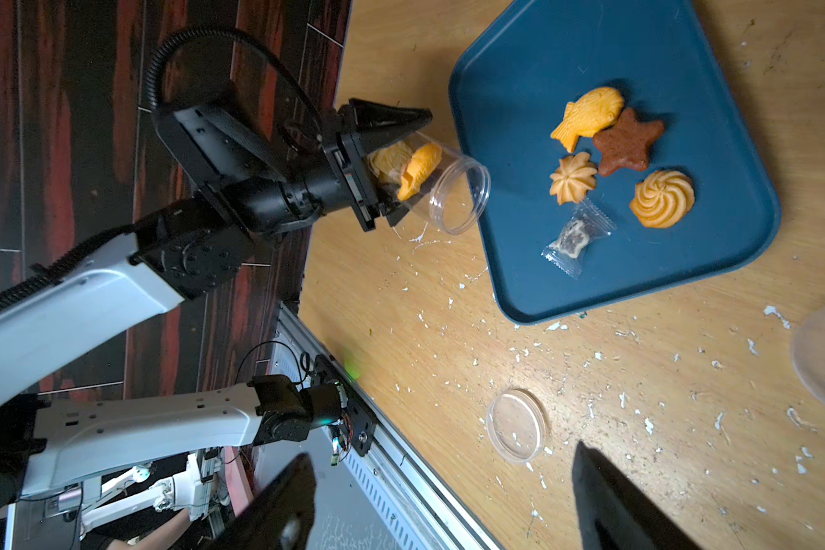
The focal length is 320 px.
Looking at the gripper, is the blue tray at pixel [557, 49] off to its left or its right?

right

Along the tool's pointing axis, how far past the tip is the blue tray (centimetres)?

approx. 31.5 cm

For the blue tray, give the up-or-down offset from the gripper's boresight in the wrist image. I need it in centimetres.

14.0 cm up

